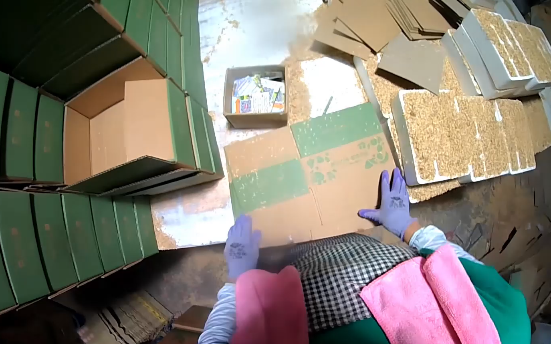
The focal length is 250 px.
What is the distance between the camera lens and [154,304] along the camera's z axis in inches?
53.48

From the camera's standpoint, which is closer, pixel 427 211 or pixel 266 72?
pixel 266 72

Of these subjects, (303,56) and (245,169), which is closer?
(245,169)

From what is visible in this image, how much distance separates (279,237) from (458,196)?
149.3 centimetres

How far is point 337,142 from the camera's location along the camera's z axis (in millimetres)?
632

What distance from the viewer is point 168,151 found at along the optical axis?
0.43m

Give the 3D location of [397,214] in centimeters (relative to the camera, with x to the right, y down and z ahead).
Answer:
(28.4, 10.1, 51.8)

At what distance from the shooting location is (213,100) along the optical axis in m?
0.74

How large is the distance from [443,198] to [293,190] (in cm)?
134.0

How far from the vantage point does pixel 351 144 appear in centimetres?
63.3

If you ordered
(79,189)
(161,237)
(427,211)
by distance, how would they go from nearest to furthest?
(79,189) → (161,237) → (427,211)

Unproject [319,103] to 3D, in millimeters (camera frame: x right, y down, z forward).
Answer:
(134, -207, 718)

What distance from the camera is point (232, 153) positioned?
25.73 inches

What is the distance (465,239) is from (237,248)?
1.69 m

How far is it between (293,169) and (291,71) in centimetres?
31.7

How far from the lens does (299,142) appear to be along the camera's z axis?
639mm

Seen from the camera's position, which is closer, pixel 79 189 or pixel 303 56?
pixel 79 189

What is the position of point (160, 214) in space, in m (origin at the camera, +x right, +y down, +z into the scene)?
(-0.365, 0.138, 0.714)

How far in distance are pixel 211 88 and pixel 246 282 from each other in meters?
0.63

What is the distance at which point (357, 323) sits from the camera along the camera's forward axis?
0.23 meters

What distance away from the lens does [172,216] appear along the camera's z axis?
710 millimetres

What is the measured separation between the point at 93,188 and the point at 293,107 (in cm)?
58.2

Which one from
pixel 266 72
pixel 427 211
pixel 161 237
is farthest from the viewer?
pixel 427 211
